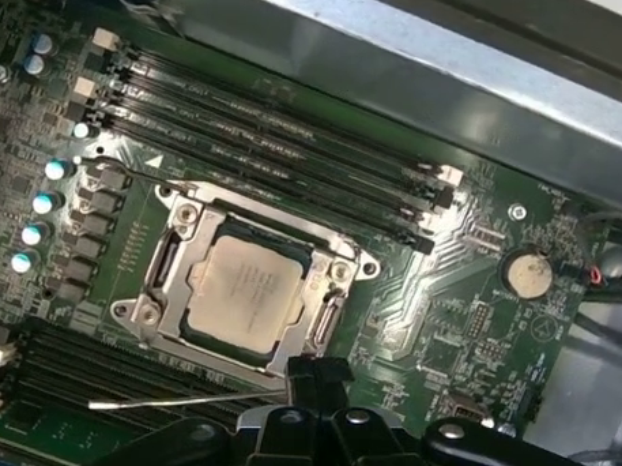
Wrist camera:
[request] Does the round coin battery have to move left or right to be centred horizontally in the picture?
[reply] left
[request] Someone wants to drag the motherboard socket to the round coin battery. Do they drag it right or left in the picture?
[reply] right
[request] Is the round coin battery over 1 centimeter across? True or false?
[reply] True.
